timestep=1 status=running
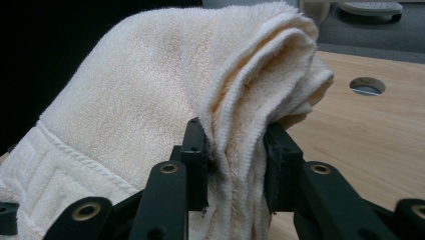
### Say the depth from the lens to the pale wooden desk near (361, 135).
29.4 cm

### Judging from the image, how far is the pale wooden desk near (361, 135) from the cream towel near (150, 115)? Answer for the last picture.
30.5 cm

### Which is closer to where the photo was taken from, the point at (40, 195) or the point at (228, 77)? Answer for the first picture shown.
the point at (228, 77)

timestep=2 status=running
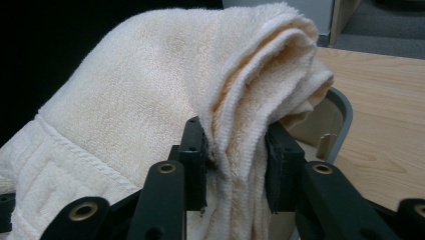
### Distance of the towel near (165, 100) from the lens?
9.7 cm

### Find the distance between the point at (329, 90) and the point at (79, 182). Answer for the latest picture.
19.5 cm

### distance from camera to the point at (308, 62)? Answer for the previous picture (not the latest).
7.8 cm

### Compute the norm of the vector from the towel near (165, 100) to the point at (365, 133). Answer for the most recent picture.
25.0 cm

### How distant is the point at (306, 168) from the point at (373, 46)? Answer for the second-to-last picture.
162.1 cm

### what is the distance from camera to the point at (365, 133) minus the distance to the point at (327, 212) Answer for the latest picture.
19.4 cm

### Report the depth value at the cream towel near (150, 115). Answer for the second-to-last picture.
9.6 cm

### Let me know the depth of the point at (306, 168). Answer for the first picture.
6.9 cm

